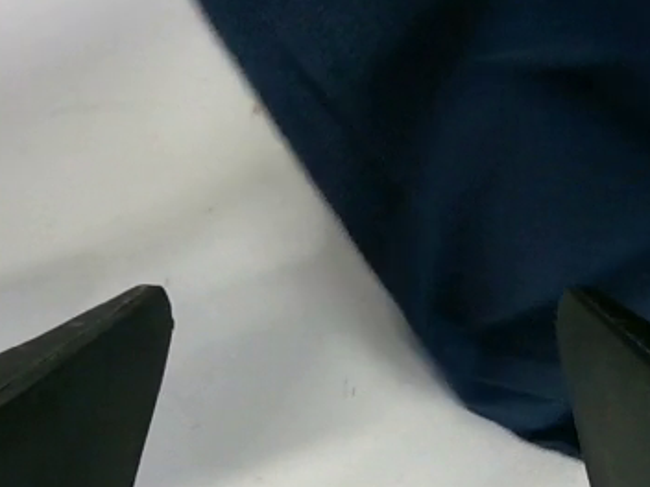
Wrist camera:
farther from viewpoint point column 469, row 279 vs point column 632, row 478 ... Point column 469, row 279
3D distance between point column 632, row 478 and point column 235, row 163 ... 5.1 inches
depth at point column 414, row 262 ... 8.3 inches
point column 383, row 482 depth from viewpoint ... 9.2 inches
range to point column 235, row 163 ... 7.8 inches
